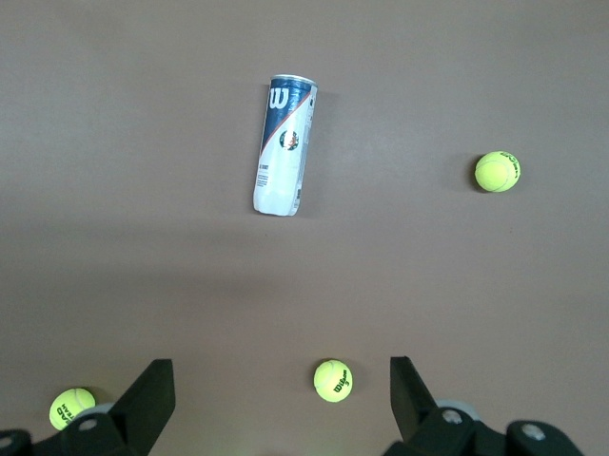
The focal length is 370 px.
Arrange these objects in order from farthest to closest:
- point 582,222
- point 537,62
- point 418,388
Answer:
point 582,222 > point 537,62 > point 418,388

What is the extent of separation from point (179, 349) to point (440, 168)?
0.563 m

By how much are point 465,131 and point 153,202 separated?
21.49 inches

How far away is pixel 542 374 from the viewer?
689mm

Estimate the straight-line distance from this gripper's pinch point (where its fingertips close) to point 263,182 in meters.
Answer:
0.431

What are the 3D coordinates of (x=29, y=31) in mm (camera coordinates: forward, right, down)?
(585, -443, -317)

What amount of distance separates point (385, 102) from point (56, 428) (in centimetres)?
84.2

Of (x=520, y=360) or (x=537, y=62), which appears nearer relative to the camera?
(x=537, y=62)

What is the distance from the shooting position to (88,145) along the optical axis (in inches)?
24.12

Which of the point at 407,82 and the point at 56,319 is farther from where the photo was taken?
the point at 56,319

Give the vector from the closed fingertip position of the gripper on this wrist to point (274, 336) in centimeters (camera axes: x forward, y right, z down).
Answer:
(50.3, -4.7, 13.5)

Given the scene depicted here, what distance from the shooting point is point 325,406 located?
0.688 meters

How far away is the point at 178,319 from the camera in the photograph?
65.9 cm

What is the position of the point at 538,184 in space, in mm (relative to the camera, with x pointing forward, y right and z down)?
(638, 405, -78)

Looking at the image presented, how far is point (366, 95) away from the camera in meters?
0.612

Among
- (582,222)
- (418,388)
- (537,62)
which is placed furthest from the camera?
(582,222)

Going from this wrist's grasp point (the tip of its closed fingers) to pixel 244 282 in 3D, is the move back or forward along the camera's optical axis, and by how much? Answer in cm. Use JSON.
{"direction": "forward", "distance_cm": 48.8}

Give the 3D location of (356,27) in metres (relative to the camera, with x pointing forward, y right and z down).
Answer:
(0.595, 0.081, -0.330)

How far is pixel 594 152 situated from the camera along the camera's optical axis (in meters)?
0.632

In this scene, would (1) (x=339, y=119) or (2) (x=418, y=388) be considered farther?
(1) (x=339, y=119)

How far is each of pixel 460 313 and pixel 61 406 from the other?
0.717m

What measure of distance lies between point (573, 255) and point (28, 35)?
3.267ft

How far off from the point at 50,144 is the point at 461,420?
72.1cm

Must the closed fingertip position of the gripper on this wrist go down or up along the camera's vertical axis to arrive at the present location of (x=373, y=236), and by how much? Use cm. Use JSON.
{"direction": "up", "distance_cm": 4.8}

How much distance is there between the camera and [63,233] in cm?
63.2

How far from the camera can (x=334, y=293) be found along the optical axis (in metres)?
0.658

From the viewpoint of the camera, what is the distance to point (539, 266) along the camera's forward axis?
2.161 feet
